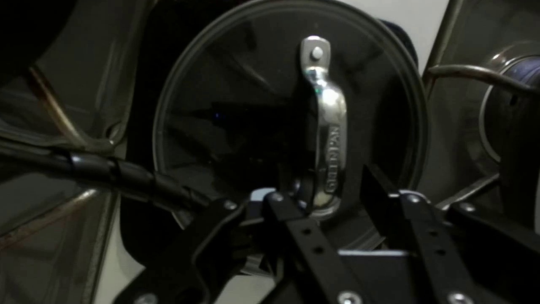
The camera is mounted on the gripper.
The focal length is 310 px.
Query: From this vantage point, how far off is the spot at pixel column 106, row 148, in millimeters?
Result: 170 mm
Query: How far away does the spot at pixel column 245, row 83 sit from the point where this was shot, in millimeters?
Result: 187 mm
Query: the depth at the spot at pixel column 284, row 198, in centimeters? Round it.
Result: 13 cm
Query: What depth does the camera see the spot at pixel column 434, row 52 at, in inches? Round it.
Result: 8 in
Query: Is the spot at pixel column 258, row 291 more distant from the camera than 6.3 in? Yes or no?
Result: yes
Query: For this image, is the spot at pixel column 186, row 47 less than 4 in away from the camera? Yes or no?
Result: no
